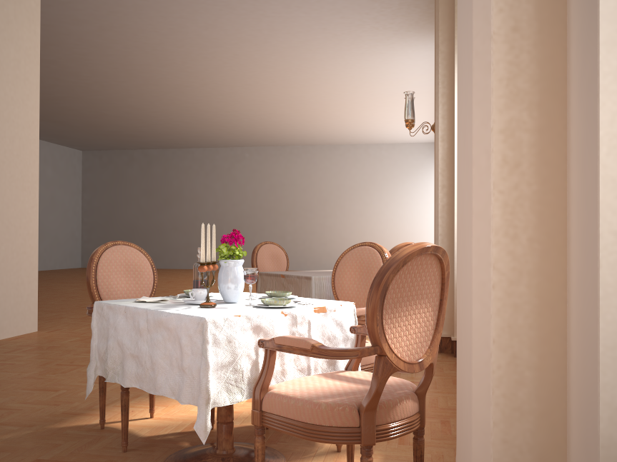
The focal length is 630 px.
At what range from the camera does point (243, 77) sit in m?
11.9

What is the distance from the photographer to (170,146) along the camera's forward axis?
67.7 feet

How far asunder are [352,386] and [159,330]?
72cm

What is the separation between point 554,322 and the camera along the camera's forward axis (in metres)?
1.04

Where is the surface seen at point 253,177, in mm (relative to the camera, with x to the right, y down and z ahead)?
(-1785, -1738, 20553)

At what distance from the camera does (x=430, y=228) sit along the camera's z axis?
19501 millimetres

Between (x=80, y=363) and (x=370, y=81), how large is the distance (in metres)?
8.84

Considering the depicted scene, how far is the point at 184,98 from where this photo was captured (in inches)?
539

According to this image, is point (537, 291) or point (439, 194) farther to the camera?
point (439, 194)

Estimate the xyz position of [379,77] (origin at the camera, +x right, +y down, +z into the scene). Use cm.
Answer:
(132, -287, 1185)

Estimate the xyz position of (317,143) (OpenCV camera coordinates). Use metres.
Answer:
(0.27, -2.74, 19.92)

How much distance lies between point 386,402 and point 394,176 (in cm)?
1805

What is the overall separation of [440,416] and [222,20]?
6960 mm

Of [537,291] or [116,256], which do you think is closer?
[537,291]

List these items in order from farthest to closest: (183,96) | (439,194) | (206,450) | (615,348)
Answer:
(183,96) > (439,194) > (206,450) > (615,348)

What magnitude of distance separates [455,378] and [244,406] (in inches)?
61.3

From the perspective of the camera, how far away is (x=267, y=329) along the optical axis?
2.28m

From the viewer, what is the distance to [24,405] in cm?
354

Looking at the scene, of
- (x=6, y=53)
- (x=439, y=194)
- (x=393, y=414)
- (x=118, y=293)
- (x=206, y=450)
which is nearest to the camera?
(x=393, y=414)

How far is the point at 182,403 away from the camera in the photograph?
2.17 m

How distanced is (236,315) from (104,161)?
20.6 metres

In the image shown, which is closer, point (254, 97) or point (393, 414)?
point (393, 414)

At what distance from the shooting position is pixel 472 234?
1.10m
